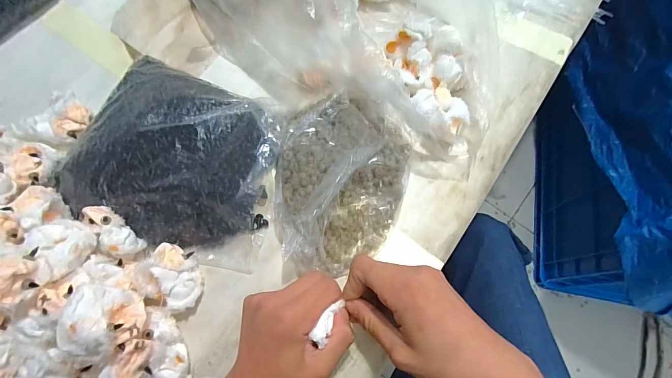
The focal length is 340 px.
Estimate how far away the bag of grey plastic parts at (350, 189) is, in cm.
34.3
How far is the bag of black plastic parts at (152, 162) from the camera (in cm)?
36.3
